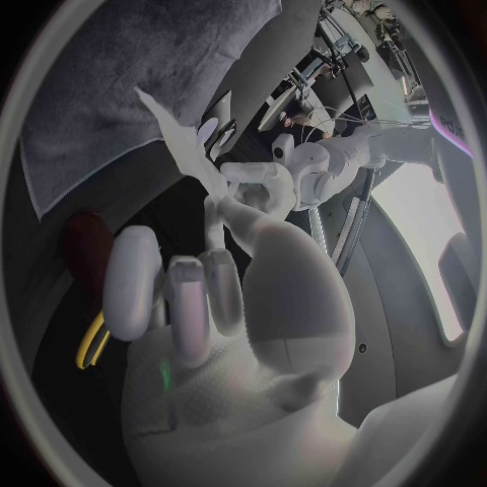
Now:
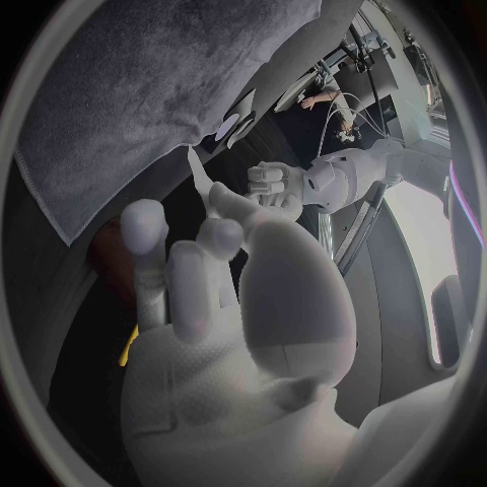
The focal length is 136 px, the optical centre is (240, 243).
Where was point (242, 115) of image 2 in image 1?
[222, 121]
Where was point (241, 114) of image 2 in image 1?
[221, 119]
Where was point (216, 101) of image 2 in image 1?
[191, 97]
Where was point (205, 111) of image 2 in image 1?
[180, 105]
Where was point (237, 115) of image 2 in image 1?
[216, 119]
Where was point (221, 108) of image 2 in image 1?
[197, 106]
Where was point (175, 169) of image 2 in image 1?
[154, 171]
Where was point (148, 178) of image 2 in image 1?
[124, 171]
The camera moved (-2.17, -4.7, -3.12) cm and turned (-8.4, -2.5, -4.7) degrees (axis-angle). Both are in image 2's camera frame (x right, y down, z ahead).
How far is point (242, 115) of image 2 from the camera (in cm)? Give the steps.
Match in image 1: (222, 121)
Lens distortion: too large to triangulate
Depth by eye ≈ 33.8 cm
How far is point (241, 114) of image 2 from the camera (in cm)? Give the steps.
Match in image 1: (221, 119)
Lens distortion: too large to triangulate
Depth by eye ≈ 32.6 cm
